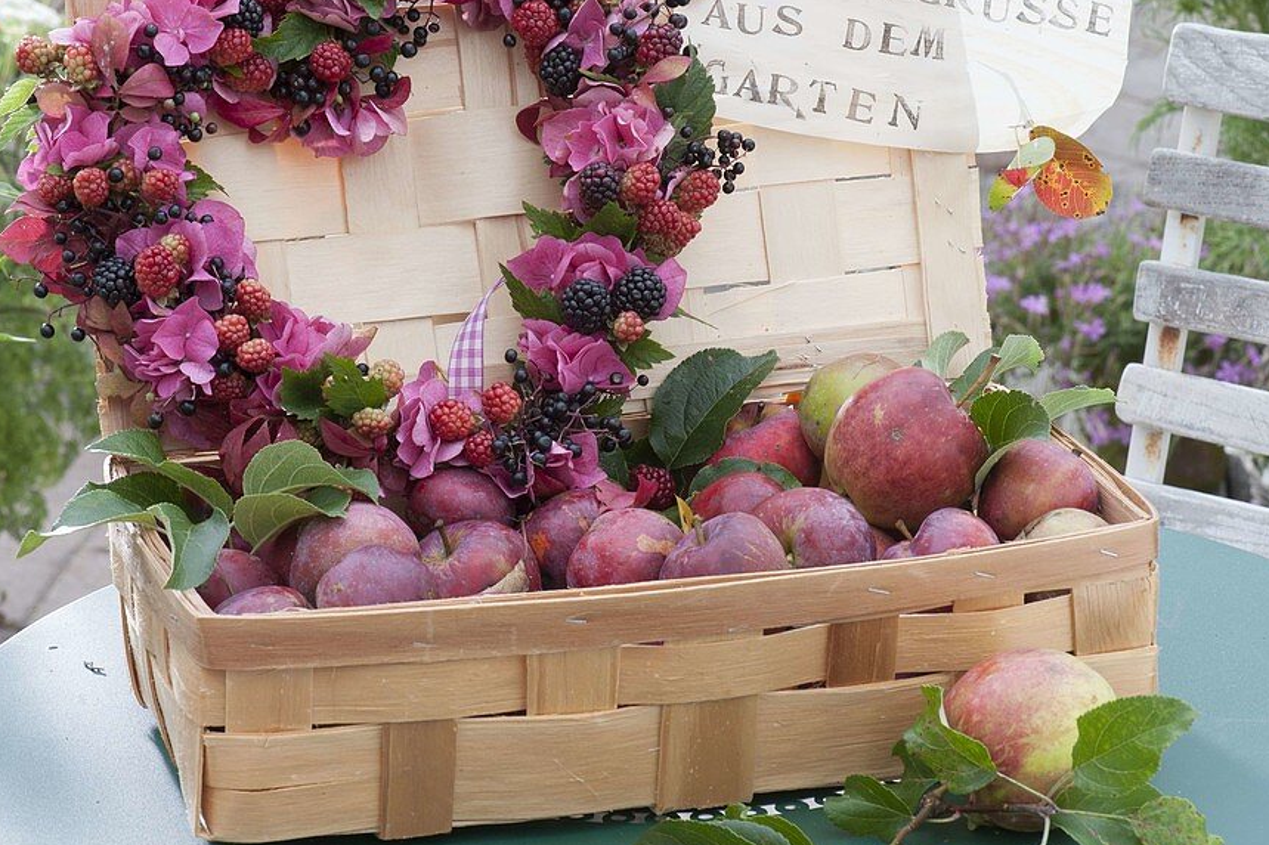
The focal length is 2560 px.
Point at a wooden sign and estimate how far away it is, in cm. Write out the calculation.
Pixel: (903, 34)
Endpoints: (692, 9), (1124, 64)
Size in the image = √((1124 − 692)² + (64 − 9)²) = 435 px
True size ≈ 23.1 cm
Distance = focal length × true size / size in the image = 2560 × 23.1 / 435 = 135.9 cm
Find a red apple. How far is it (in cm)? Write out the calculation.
Pixel: (1025, 721)
Endpoints: (996, 822), (1045, 652)
Size in the image = √((1045 − 996)² + (822 − 652)²) = 177 px
True size ≈ 7.4 cm
Distance = focal length × true size / size in the image = 2560 × 7.4 / 177 = 107.0 cm
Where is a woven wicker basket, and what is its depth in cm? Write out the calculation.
Pixel: (624, 643)
Endpoints: (127, 643), (981, 343)
Size in the image = √((981 − 127)² + (643 − 343)²) = 905 px
True size ≈ 38.5 cm
Distance = focal length × true size / size in the image = 2560 × 38.5 / 905 = 108.9 cm
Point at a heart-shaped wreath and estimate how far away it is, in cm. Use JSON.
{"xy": [353, 102], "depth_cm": 125.4}
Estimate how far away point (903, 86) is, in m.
1.35
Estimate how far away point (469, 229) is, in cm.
129.8
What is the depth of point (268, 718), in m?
1.04
